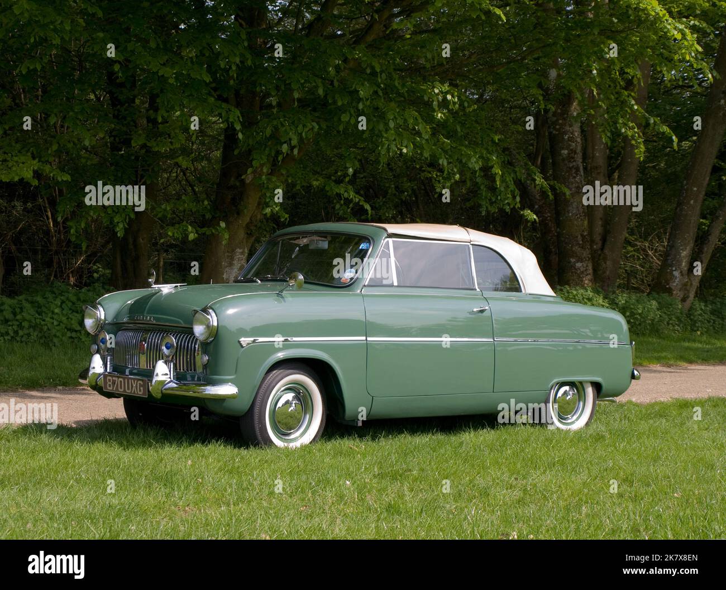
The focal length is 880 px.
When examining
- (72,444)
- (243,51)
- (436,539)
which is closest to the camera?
(436,539)

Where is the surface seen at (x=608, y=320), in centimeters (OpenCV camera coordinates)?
(231, 24, 831)

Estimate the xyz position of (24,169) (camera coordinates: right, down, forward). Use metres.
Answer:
(-4.31, -1.60, 11.25)

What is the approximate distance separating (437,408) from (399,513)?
2395 mm

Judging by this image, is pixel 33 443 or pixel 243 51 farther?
pixel 243 51

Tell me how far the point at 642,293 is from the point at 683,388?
1162cm

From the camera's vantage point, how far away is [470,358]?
737 centimetres

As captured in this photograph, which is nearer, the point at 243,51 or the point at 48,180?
the point at 243,51

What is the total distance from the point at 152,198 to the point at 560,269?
9.96 meters

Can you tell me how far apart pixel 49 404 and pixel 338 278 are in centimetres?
362

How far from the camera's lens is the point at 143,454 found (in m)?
6.08

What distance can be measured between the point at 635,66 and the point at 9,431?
11.1 m

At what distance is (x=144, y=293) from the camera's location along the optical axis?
7.45 meters

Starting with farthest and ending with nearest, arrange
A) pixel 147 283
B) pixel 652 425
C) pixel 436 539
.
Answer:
1. pixel 147 283
2. pixel 652 425
3. pixel 436 539

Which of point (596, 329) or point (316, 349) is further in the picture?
point (596, 329)

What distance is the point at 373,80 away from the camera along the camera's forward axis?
39.8ft

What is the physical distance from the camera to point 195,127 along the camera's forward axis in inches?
475

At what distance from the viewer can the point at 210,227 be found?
13219 mm

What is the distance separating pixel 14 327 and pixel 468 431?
8.43m

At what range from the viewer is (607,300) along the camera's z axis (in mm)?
19781

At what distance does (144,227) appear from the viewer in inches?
593

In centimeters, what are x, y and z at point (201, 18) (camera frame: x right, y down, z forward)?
(-211, -362, 1156)
